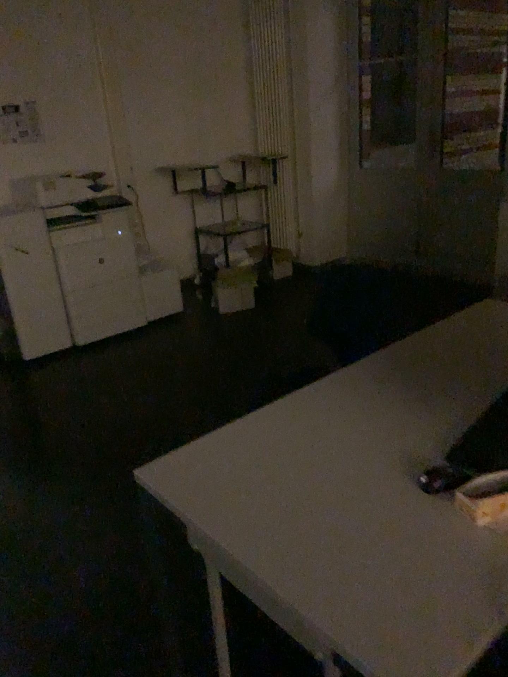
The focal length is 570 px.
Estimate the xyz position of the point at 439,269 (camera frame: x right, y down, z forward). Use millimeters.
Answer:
(1603, -528, 4891)

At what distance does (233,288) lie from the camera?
4.64 m

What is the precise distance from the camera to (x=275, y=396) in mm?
2459

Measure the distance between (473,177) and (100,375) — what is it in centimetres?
325

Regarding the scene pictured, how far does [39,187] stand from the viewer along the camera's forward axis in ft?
12.8

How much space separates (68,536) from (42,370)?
184 cm

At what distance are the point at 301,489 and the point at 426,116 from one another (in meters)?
4.21

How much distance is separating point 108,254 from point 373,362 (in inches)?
108

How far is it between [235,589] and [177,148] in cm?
431

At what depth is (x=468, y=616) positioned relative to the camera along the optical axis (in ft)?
2.93

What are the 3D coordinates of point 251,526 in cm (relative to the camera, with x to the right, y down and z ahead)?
(0, 38, 112)

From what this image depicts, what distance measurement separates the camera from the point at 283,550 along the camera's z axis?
105cm

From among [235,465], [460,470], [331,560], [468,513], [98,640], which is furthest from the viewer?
[98,640]

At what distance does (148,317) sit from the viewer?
4.46 m

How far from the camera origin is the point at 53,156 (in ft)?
14.4

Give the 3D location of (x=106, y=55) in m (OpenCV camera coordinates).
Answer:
(-1.16, -2.18, 4.49)

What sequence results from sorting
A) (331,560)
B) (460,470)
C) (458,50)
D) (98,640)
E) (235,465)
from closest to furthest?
(331,560)
(460,470)
(235,465)
(98,640)
(458,50)

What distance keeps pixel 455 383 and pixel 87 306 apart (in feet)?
9.99

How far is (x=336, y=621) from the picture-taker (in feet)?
2.96

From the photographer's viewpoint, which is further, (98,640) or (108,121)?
(108,121)

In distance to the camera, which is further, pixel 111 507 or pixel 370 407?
pixel 111 507

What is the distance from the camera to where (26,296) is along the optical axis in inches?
150

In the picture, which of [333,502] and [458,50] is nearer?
[333,502]
